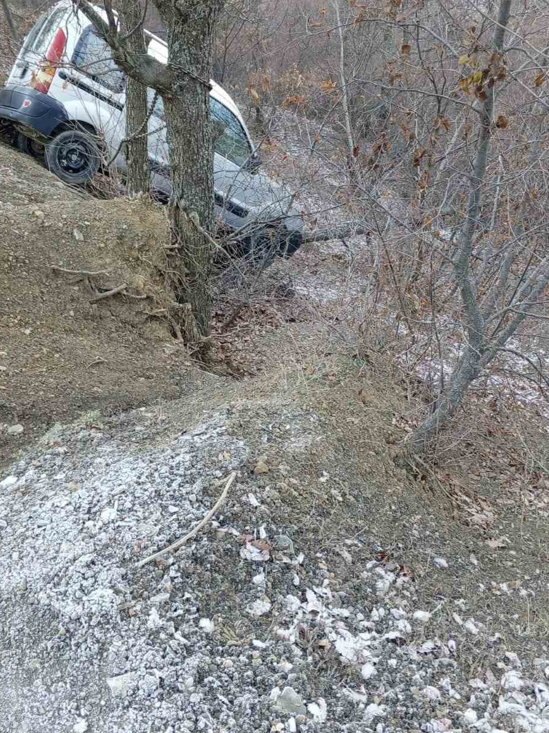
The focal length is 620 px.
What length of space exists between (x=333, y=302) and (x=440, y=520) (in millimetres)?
3419

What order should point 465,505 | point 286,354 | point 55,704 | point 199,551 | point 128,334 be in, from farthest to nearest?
point 286,354 → point 128,334 → point 465,505 → point 199,551 → point 55,704

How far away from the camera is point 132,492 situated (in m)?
3.05

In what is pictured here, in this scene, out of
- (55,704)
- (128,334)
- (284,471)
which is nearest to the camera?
(55,704)

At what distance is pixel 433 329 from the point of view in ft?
13.5

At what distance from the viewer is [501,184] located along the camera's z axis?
3447mm

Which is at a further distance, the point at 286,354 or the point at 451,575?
the point at 286,354

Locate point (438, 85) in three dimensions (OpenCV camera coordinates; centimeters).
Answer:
(178, -304, 667)

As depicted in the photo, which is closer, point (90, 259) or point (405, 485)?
point (405, 485)

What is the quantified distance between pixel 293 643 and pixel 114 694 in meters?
0.71

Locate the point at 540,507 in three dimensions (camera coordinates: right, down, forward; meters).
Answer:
(1.83, 0.97, 4.23)

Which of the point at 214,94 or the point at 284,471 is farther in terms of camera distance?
the point at 214,94

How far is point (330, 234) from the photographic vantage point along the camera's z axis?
702 centimetres

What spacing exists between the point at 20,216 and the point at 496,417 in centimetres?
427

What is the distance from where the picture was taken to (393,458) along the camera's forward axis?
3.86 metres

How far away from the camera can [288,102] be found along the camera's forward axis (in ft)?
17.3

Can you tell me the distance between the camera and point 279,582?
2758 mm

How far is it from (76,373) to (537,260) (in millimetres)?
3232

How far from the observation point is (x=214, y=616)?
8.40 feet

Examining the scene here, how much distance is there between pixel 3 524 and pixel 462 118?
438cm

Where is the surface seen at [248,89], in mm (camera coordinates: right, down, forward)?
(-228, -2470, 5529)

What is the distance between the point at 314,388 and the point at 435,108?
4.07 meters

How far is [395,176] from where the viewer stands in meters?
6.65
